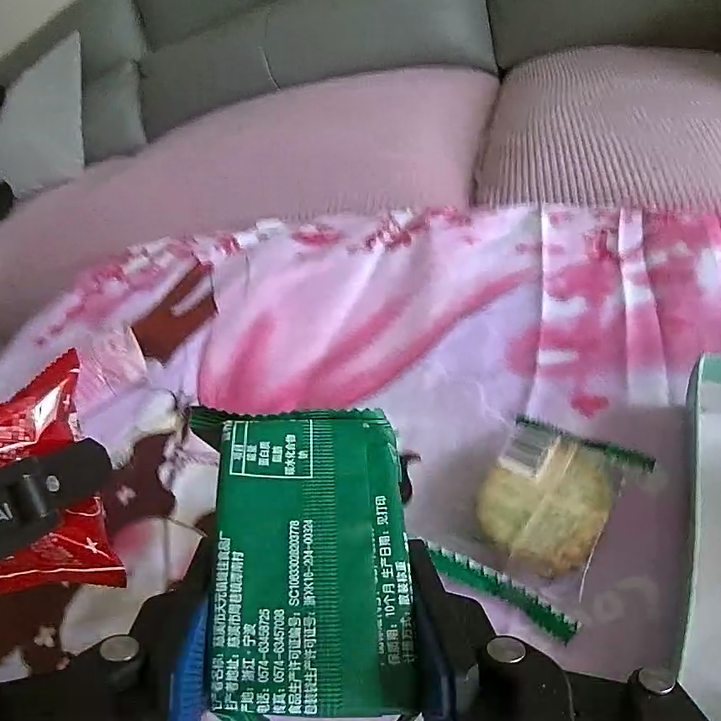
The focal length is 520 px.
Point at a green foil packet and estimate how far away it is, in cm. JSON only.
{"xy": [313, 591], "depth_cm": 9.5}
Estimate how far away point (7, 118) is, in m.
1.03
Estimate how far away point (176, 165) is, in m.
0.69
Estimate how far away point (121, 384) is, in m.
0.29
